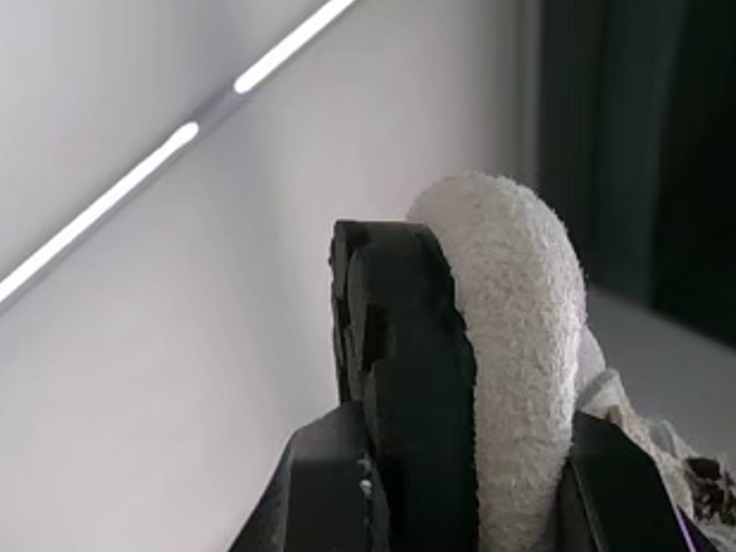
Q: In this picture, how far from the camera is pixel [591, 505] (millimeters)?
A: 72 millimeters
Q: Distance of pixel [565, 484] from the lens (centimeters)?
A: 7.6 centimeters
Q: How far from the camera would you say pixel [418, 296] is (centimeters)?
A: 8.5 centimeters
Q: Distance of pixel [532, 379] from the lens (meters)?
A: 0.079 meters
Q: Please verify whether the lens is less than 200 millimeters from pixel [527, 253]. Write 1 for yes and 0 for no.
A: 1
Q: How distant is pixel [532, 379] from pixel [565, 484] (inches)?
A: 0.4 inches
